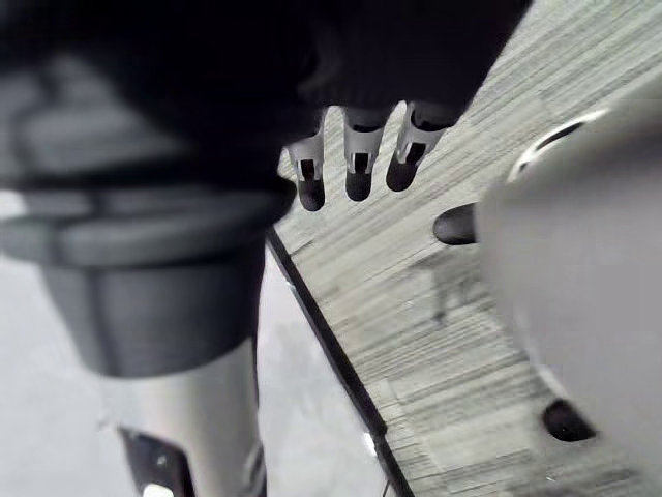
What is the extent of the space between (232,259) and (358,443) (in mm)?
677

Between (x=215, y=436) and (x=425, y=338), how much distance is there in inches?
25.64

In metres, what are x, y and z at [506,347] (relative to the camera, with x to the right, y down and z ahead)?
(0.351, 0.167, 0.598)

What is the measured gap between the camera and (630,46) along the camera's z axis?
49.9cm

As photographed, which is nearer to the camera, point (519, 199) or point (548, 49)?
point (519, 199)

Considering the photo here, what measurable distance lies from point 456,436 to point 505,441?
87 mm

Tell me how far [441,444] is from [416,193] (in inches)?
20.67

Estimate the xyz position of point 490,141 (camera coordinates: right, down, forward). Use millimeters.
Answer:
(318, -222, 593)

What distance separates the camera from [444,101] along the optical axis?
0.242 ft

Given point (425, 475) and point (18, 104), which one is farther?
point (425, 475)

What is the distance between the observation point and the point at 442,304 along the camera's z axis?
0.643m

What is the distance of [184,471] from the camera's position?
64 mm

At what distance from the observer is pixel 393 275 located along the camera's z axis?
26.85 inches

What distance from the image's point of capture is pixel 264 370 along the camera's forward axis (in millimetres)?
517

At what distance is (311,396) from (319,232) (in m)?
0.359

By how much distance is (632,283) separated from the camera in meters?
0.095

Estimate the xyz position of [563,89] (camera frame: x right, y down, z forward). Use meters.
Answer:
(0.420, -0.295, 0.543)

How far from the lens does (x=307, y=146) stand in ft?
0.394

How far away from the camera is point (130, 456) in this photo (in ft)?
0.209

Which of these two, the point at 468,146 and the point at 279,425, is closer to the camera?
the point at 279,425

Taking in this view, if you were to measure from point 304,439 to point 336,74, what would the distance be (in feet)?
1.859

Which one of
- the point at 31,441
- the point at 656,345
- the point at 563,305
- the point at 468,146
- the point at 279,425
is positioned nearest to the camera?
the point at 656,345

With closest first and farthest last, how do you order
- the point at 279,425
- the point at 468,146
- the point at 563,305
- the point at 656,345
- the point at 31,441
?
the point at 656,345, the point at 563,305, the point at 31,441, the point at 279,425, the point at 468,146
